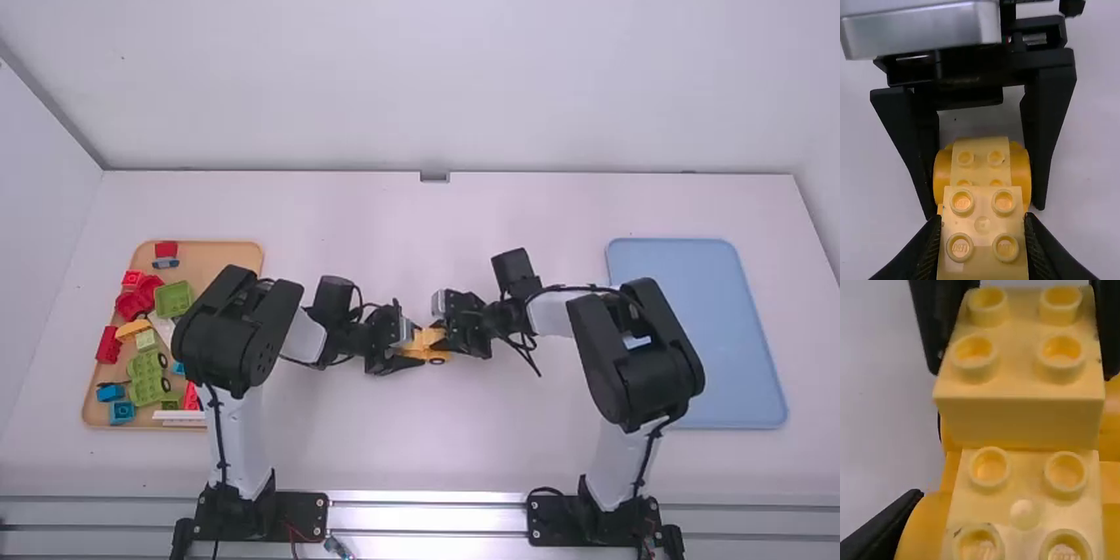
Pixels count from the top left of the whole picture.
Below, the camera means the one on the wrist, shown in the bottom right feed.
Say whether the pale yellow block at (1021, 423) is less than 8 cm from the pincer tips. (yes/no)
Yes.
